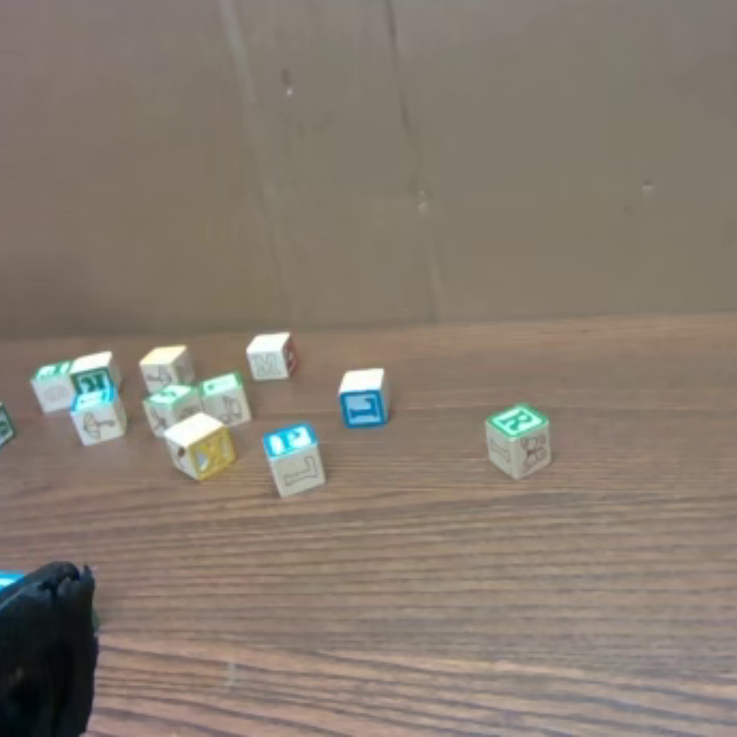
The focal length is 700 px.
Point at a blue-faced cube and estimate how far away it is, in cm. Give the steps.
Position in the image: (290, 444)
Endpoints: (285, 427), (304, 491)
Span in pixels = sqrt((304 - 285)^2 + (491 - 427)^2) = 67 px
Actual span: about 4.2 cm
Distance from the camera = focal length * actual span / span in pixels = 700 * 4.2 / 67 = 43.9 cm
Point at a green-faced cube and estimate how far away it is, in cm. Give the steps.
Position in the image: (519, 427)
Endpoints: (515, 405), (521, 476)
Span in pixels = sqrt((521 - 515)^2 + (476 - 405)^2) = 71 px
Actual span: about 4.3 cm
Distance from the camera = focal length * actual span / span in pixels = 700 * 4.3 / 71 = 42.4 cm
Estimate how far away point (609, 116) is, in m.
0.548
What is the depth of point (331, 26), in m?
0.557
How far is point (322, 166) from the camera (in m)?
0.610
